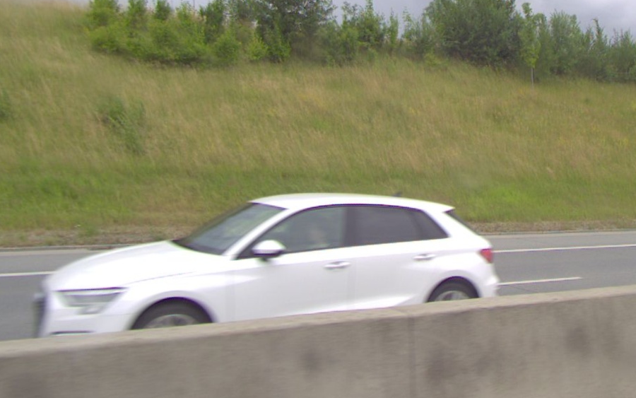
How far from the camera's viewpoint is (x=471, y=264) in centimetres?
675

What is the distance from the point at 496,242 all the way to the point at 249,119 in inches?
737

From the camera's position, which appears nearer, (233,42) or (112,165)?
(112,165)

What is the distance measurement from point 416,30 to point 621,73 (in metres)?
16.2

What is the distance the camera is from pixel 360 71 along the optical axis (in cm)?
3231

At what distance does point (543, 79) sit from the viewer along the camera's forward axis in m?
39.2

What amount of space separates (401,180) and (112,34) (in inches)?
541

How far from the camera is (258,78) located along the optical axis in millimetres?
29427

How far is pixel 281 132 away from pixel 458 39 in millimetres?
19772

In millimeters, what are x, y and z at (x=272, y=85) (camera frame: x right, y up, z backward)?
(-1760, 4375, -28376)

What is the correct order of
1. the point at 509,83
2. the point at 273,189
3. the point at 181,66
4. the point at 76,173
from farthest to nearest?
the point at 509,83
the point at 181,66
the point at 273,189
the point at 76,173

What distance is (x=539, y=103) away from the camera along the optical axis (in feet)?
112

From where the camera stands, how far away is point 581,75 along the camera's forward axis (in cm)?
4182

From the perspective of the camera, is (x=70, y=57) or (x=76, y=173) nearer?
(x=76, y=173)

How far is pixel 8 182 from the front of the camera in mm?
17911

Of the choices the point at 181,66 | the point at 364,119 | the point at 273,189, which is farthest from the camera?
the point at 181,66

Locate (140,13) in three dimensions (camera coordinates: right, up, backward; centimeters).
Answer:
(-797, 815, -3297)

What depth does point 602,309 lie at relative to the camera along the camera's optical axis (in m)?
3.90

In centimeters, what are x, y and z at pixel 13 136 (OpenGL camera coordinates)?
(-828, 169, -2056)

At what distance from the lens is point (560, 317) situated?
3.78m

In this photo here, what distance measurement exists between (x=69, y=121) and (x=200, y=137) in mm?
3742

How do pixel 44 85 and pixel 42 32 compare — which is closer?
pixel 44 85

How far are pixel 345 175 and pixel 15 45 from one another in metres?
13.6
